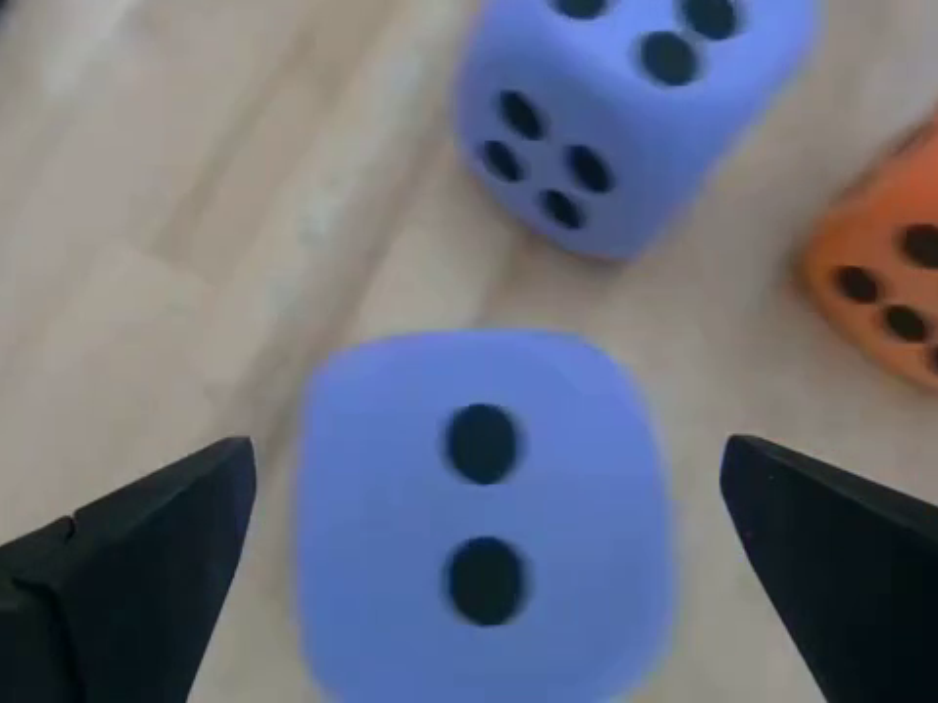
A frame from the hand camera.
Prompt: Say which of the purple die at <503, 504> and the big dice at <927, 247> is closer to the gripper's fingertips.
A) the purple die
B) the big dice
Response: A)

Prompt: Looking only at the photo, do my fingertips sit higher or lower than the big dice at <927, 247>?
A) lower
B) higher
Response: A)

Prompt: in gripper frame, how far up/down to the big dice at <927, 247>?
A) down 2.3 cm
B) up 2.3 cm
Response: B)

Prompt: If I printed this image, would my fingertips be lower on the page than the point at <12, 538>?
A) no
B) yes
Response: A)

